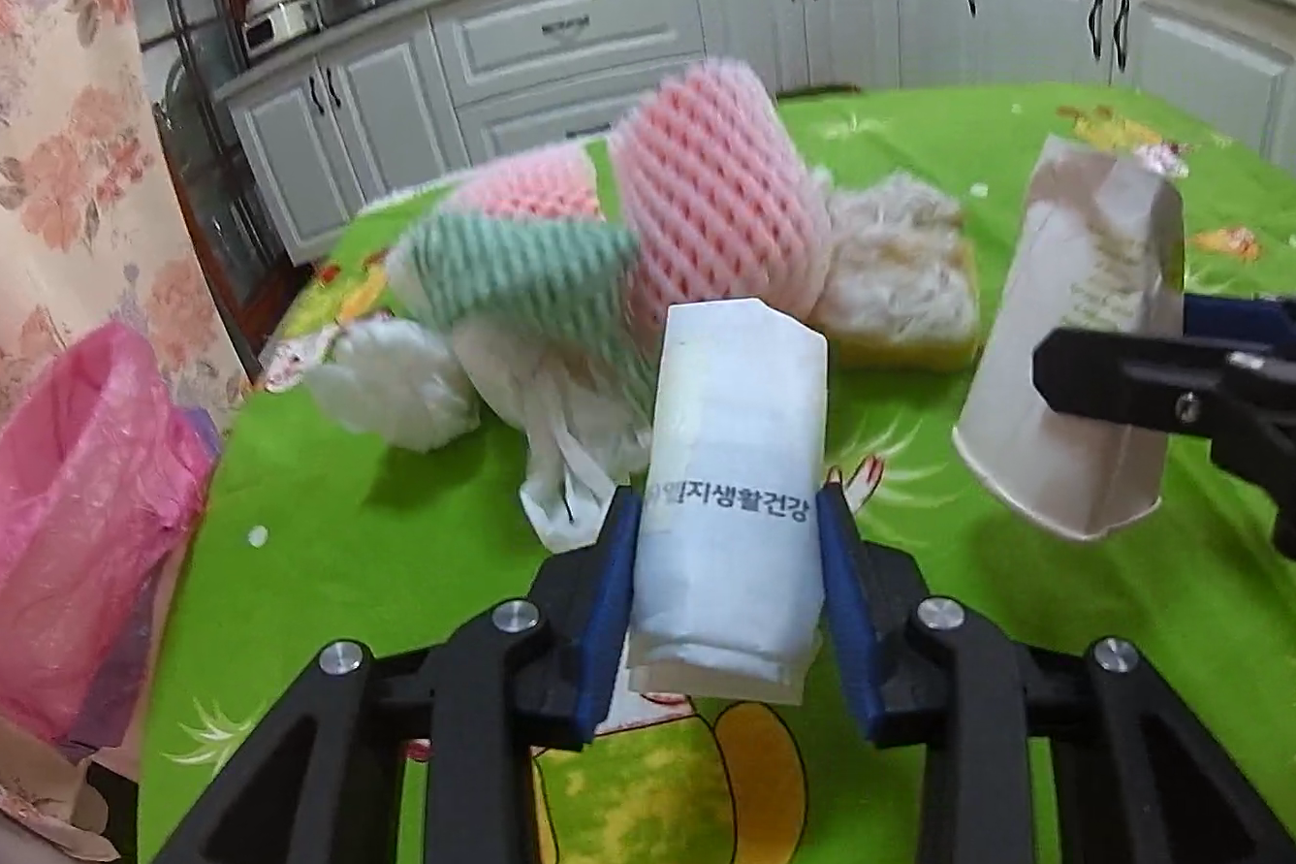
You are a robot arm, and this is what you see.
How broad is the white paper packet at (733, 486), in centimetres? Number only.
3.4
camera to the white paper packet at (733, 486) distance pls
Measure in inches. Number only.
4.4
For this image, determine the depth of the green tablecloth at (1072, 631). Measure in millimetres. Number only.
136
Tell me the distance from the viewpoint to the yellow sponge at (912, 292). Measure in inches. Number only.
8.1
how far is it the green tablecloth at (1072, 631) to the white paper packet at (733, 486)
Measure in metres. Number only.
0.112
